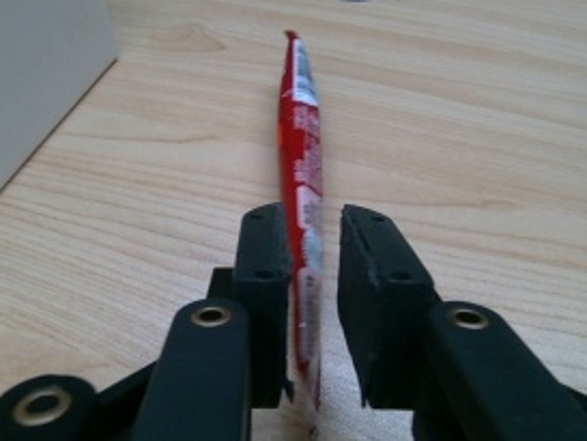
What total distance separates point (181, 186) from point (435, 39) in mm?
152

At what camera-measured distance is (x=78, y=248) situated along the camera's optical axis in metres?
0.149

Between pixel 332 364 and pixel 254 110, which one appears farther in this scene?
pixel 254 110

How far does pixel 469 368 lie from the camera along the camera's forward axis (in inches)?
2.42

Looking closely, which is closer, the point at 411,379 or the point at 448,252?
the point at 411,379

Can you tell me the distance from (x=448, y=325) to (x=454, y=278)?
0.083 meters

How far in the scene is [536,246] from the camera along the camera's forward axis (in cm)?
15.9

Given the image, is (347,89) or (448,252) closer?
(448,252)

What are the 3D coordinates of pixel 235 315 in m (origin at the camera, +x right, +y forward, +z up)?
(-0.009, 0.071, -0.014)

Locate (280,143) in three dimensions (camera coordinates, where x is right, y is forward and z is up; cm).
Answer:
(-0.5, 16.7, 2.8)

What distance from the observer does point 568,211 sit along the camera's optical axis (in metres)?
0.169

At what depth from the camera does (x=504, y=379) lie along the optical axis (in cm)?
6.0

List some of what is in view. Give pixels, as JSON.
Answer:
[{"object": "red sachet", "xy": [299, 188]}]

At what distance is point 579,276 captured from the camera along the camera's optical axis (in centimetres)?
15.3

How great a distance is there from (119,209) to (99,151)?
32 millimetres

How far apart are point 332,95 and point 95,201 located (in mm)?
107

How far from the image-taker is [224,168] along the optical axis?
175 millimetres

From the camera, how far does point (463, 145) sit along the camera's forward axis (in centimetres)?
18.9
